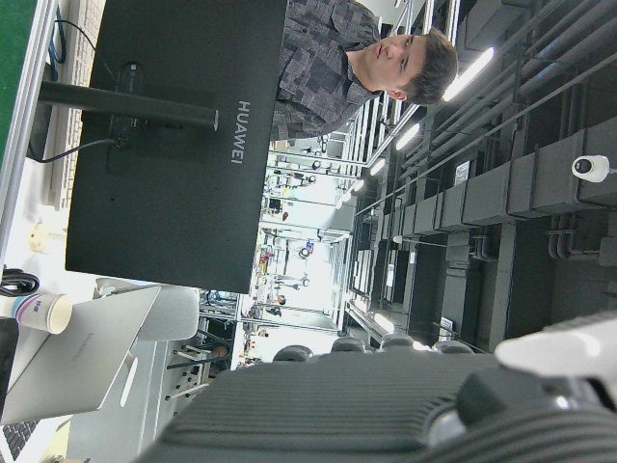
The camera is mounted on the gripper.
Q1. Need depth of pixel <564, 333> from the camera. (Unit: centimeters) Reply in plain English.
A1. From where the picture was taken, pixel <564, 333> is about 9.2 cm away.

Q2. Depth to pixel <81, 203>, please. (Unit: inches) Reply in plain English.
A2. The camera sees pixel <81, 203> at a depth of 28.9 in.

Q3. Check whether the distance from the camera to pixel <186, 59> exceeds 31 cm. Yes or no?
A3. yes

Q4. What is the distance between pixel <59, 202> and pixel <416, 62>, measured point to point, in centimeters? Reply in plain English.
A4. The segment joining pixel <59, 202> and pixel <416, 62> has a length of 90.0 cm.

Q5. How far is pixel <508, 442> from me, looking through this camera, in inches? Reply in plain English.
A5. The estimated depth of pixel <508, 442> from the camera is 2.6 in.

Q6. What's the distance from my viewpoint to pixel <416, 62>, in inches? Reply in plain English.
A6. Along the camera's viewing axis, pixel <416, 62> is 45.7 in out.

